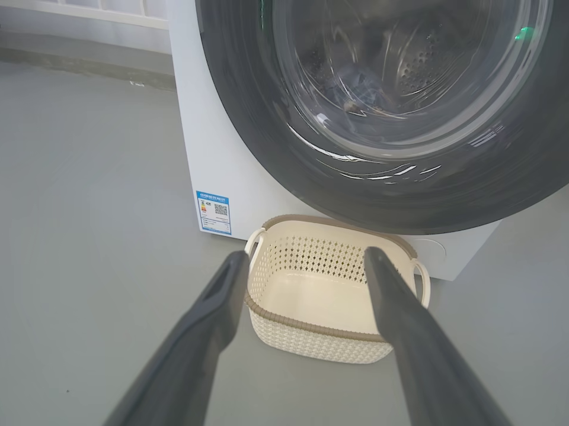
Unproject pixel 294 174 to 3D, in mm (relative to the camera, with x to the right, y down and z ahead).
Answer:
(16, -60, 444)

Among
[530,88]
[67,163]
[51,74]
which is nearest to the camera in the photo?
[530,88]

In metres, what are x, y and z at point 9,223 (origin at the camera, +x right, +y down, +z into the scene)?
(-0.577, 0.022, 0.640)

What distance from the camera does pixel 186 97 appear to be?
454 millimetres

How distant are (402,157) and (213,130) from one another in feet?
0.982

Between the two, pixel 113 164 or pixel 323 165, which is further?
pixel 113 164

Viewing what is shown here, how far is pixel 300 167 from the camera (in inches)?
17.30

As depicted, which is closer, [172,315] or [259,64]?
[259,64]

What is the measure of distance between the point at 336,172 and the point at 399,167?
91 millimetres

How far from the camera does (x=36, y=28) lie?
3.990 ft

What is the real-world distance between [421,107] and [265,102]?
8.76 inches

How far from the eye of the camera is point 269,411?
0.422 metres

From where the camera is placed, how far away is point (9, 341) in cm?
46.8

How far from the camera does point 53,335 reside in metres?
0.483

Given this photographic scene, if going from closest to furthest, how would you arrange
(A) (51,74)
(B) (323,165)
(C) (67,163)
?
(B) (323,165), (C) (67,163), (A) (51,74)

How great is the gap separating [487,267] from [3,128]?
1366 mm

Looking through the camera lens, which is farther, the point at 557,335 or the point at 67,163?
the point at 67,163

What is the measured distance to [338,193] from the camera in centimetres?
43.2

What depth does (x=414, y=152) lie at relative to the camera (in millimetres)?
396

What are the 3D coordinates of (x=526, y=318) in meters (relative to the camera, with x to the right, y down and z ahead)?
(0.505, 0.224, 0.552)

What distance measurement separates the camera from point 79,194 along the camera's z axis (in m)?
0.719

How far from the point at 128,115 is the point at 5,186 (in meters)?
0.398

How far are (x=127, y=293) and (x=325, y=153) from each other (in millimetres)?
433
